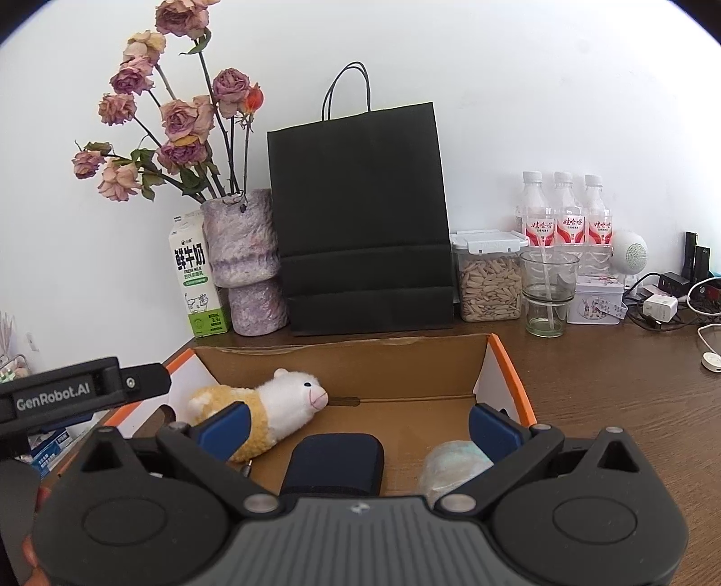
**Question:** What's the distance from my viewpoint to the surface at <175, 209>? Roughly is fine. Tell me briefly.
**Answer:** Roughly 61 centimeters from the viewpoint.

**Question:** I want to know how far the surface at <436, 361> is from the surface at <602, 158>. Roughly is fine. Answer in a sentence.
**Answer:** The distance is about 51 centimeters.

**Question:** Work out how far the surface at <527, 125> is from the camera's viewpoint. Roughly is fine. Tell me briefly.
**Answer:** Around 44 centimeters.

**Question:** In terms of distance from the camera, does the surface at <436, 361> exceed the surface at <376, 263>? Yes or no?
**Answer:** No

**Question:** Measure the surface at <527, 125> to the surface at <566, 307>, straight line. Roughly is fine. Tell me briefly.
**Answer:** 32 centimeters or so.

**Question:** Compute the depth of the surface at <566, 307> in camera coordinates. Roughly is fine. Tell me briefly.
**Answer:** Depth: 41 centimeters.

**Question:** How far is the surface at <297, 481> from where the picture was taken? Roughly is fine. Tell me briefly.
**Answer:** About 22 centimeters.

